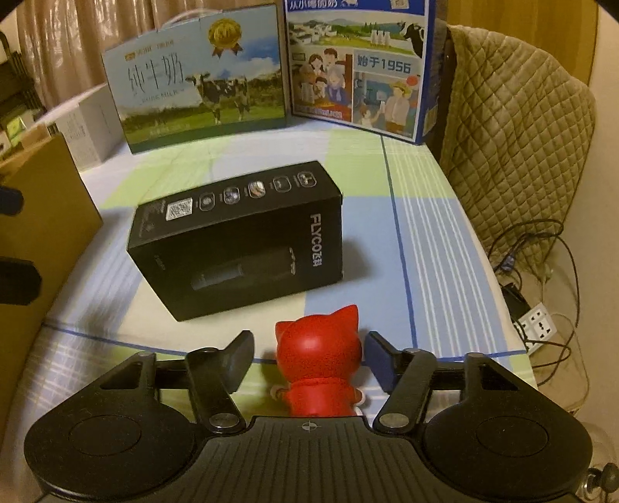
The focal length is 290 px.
Is it the case that the surface at (499, 118) is closer to the camera than the surface at (236, 353)?
a: Yes b: No
Answer:
b: No
What is the distance between the camera and the surface at (314, 311)?
a: 50mm b: 199mm c: 25mm d: 100mm
Answer:
b: 199mm
How far is it from the surface at (499, 118) over to the surface at (197, 390)?
a: 379mm b: 560mm
Answer:
b: 560mm
Estimate how far from the lens the surface at (197, 390) is.
a: 68mm b: 329mm c: 150mm
Answer:
a: 68mm
